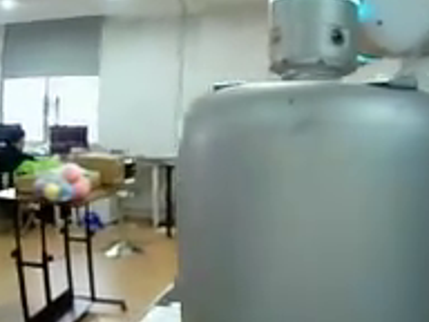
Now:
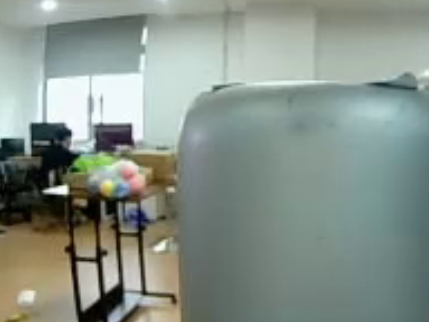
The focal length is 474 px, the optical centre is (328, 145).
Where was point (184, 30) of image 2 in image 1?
[140, 32]
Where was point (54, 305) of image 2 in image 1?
[3, 310]
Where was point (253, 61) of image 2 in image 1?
[208, 64]
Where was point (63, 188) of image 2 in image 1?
[11, 192]
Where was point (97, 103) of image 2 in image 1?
[53, 105]
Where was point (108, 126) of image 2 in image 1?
[63, 128]
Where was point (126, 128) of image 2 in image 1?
[81, 130]
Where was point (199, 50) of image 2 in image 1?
[155, 52]
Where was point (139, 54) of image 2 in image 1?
[96, 56]
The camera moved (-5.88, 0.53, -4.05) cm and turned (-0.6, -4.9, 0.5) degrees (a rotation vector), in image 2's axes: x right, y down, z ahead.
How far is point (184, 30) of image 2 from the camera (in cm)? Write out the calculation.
Same point in image 1: (140, 32)
Lens distortion: too large to triangulate
Depth ≈ 493.9 cm
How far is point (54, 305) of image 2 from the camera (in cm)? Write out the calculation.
Same point in image 1: (3, 310)
Lens distortion: too large to triangulate
Depth ≈ 236.5 cm
